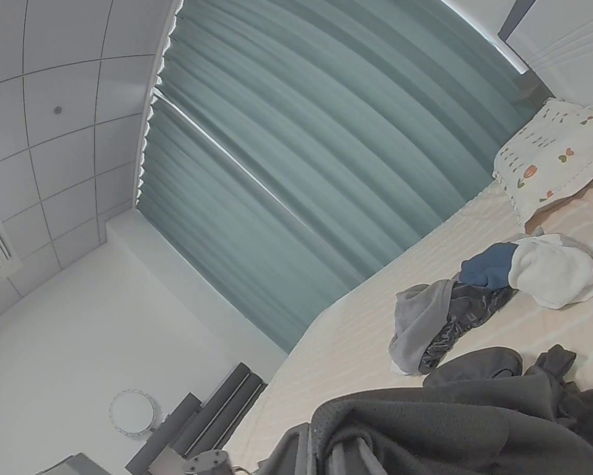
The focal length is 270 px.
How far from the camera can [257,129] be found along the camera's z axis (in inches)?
78.65

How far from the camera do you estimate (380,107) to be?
1.522m

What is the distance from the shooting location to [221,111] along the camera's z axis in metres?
2.078

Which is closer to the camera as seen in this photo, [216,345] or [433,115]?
[433,115]

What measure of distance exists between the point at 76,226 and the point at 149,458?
2.519 metres

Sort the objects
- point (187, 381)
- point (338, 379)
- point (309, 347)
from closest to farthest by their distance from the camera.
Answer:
point (338, 379) < point (309, 347) < point (187, 381)

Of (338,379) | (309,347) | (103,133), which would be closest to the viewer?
(338,379)

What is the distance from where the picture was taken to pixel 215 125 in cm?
216.5

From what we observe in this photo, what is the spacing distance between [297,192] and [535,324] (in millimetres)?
1828

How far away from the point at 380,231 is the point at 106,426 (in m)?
3.219

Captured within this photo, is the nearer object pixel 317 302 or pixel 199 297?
pixel 317 302

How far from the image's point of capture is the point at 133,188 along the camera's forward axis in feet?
10.245

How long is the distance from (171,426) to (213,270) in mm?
1726

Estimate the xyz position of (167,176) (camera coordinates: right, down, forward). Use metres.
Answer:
(-1.359, -0.673, 2.764)

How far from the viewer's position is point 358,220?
6.311ft

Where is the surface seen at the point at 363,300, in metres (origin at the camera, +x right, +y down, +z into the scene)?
(0.357, 0.332, 1.391)

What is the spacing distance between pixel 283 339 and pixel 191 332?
1.123m

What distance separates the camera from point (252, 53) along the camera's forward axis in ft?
5.695

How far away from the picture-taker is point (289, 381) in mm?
1259

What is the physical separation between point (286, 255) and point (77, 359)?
2571 millimetres

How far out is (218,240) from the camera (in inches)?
110.20

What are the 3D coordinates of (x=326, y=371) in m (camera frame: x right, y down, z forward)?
(0.118, 0.533, 0.995)

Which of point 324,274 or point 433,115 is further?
point 324,274
